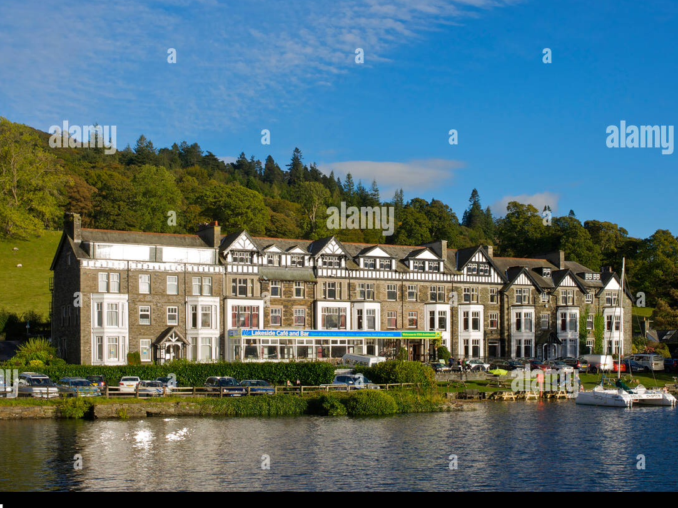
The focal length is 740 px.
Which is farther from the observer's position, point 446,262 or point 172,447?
point 446,262

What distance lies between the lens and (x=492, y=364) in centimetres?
6833

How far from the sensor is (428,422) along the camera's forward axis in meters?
42.6

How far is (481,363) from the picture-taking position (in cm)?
6599

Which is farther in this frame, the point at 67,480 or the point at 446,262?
the point at 446,262

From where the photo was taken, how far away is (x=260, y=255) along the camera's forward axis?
217 feet

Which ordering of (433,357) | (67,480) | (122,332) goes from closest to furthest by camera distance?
1. (67,480)
2. (122,332)
3. (433,357)

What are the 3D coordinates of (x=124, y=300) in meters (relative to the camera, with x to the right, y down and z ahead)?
(-17.13, 3.69, 59.71)

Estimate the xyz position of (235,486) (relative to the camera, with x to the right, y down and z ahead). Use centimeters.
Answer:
(-351, 789, 2533)

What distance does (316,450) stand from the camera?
32.5 meters

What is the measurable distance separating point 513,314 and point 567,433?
38935 mm

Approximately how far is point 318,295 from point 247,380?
20.2 metres

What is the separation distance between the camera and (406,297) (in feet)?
238

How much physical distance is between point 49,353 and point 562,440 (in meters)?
38.4

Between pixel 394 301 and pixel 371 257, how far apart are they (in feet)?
15.9

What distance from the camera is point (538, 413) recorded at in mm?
47422

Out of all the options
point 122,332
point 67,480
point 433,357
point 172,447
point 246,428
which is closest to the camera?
point 67,480

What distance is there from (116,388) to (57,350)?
1997 cm

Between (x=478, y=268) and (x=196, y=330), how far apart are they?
30.7m

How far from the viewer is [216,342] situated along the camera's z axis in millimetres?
62822

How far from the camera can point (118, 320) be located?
5938 cm

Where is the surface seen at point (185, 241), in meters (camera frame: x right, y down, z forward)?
(-13.17, -1.07, 64.06)

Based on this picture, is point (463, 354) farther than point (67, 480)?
Yes
